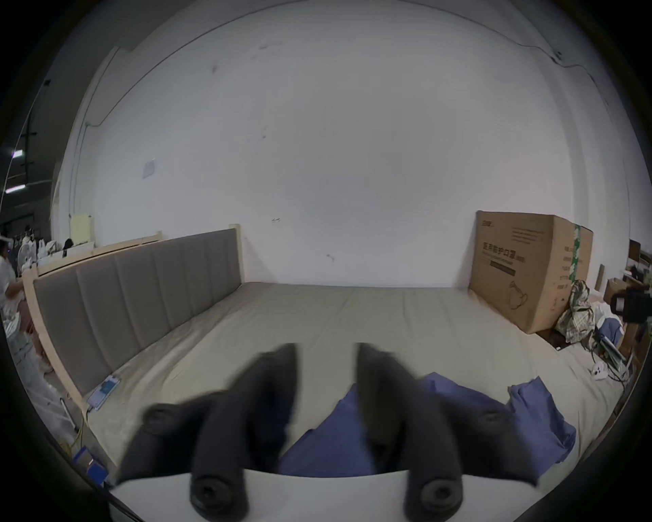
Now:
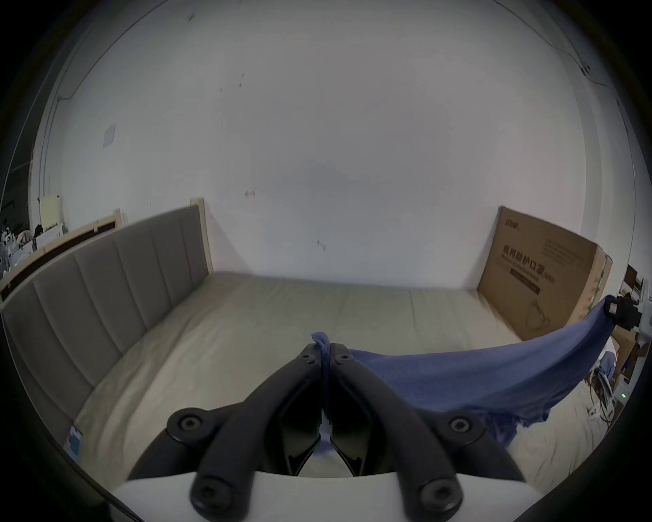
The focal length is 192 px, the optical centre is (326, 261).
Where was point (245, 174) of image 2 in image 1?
[272, 205]
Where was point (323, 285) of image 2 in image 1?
[333, 288]
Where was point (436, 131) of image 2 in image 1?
[411, 161]
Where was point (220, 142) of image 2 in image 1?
[251, 181]
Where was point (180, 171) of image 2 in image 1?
[219, 202]
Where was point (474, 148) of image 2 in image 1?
[445, 168]
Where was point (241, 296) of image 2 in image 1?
[269, 295]
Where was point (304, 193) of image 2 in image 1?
[315, 218]
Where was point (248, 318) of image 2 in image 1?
[275, 306]
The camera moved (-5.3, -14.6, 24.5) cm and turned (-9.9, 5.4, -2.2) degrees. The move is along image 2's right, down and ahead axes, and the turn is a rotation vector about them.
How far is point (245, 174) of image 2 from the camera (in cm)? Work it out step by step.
Match in image 1: (272, 205)
Lens distortion: too large to triangulate
Depth by eye ≈ 75.4 cm
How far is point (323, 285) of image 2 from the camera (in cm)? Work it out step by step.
Match in image 1: (333, 288)
Lens distortion: small
Without the rotation = (333, 288) rotated by (9.9, -5.4, 2.2) degrees = (314, 255)
Disparity in y = 255 − 285 = -30 px
Pixels from centre = 255 − 261 = -6 px
Depth = (focal length × move down − pixels from centre × move ahead) ÷ disparity = (192 × (-14.6) − (-6) × 24.5) ÷ (-30) = (-2803.2 − (-147)) ÷ (-30) = -2656.2 ÷ (-30) = 88.5 cm
